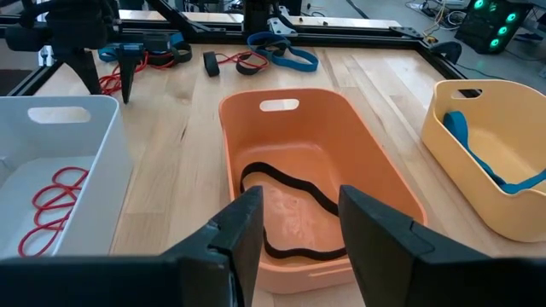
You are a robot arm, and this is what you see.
> If I pad the canvas so the yellow basket at (505, 113) ends up centred, which side needs the extra padding, right or left?
(A) left
(B) right
B
> Dragging the yellow basket at (505, 113) to the right in the image: away from the centre or toward the centre?
(A) away from the centre
(B) toward the centre
A
